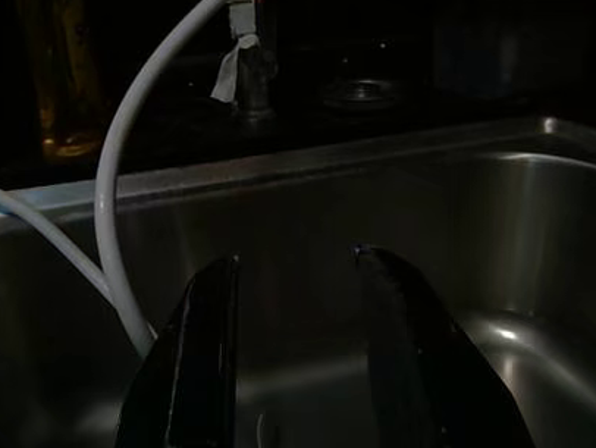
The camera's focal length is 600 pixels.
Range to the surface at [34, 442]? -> About 0.430 meters
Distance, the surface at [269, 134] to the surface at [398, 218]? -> About 0.130 meters
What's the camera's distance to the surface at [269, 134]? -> About 0.484 meters
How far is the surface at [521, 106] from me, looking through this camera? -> About 0.541 meters
